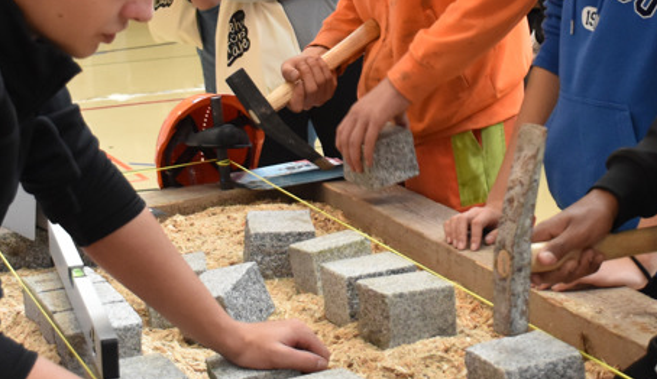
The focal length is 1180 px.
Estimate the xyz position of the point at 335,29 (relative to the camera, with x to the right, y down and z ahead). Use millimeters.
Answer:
(16, -392, 2886)

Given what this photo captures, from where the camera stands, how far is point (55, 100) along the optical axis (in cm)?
171

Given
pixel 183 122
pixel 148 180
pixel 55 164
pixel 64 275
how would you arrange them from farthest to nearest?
1. pixel 148 180
2. pixel 183 122
3. pixel 64 275
4. pixel 55 164

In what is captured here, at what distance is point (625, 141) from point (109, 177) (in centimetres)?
102

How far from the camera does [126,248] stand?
180 cm

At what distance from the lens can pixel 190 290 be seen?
1810 millimetres

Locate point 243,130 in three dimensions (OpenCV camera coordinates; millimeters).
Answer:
(-224, -155, 3120)

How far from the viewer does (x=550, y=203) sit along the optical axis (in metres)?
6.02

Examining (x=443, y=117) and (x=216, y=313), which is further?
(x=443, y=117)

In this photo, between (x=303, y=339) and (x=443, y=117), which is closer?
(x=303, y=339)

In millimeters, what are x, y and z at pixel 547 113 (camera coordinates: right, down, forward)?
(461, -160, 2495)

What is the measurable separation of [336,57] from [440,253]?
24.8 inches

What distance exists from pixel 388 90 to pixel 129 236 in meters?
0.81

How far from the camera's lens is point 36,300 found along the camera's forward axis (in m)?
2.19

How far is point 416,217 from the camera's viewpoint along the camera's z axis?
2534 mm

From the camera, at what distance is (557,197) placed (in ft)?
8.31

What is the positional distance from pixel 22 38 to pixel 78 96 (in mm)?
8375

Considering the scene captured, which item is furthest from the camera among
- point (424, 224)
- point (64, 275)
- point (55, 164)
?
point (424, 224)

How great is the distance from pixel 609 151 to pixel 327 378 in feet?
2.75

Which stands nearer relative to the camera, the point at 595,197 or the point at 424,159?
the point at 595,197

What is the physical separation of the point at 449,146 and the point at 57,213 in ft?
3.92

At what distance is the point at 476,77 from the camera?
2.66 meters

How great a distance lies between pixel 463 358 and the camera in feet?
6.45
